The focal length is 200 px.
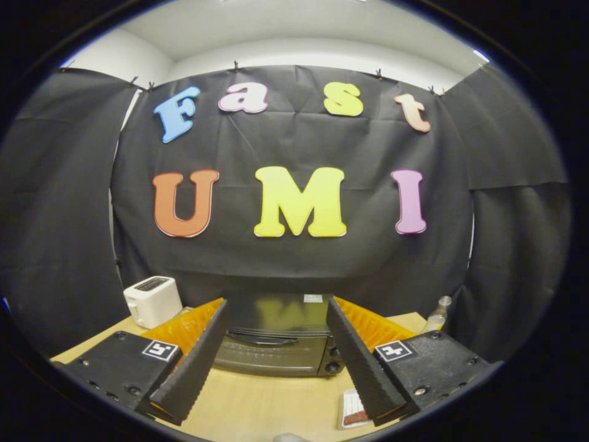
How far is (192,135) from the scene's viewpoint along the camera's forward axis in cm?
73.2

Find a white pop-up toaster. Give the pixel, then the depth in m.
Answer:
[151, 301], 0.444 m

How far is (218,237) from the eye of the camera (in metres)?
0.713

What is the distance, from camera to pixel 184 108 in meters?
0.724

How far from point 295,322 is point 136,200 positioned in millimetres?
866

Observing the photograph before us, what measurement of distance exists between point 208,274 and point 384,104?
1210 mm

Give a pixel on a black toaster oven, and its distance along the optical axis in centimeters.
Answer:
(275,341), 30.2 centimeters

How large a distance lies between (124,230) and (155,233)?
0.202 metres

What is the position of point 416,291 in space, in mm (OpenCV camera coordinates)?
(555, 353, 702)

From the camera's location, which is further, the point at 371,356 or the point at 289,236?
the point at 289,236

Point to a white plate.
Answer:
(354,410)

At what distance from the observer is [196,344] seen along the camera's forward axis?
7.2cm

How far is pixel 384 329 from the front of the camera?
0.088 m

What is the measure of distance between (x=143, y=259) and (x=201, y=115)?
819 millimetres

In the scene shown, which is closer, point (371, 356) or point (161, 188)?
point (371, 356)

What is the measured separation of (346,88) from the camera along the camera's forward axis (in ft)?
2.429

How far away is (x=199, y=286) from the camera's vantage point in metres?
0.688

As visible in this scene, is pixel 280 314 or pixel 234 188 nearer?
pixel 280 314

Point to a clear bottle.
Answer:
(438, 316)

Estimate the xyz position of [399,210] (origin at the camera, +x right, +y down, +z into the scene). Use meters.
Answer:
(0.423, -0.048, 0.711)

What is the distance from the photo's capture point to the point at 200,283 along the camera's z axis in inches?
27.14
